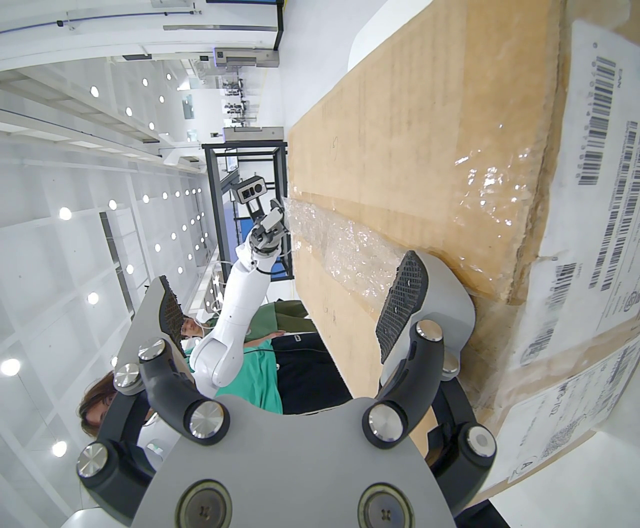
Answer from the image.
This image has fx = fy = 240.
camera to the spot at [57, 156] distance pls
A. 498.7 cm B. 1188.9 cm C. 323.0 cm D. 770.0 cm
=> C.
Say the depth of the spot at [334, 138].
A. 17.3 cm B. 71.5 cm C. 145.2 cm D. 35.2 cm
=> A.
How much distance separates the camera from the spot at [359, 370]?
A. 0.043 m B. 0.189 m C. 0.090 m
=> B.
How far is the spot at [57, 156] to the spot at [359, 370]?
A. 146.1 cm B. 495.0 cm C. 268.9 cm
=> B.
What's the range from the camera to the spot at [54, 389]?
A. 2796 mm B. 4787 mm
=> A.
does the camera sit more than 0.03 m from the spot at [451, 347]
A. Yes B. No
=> A.
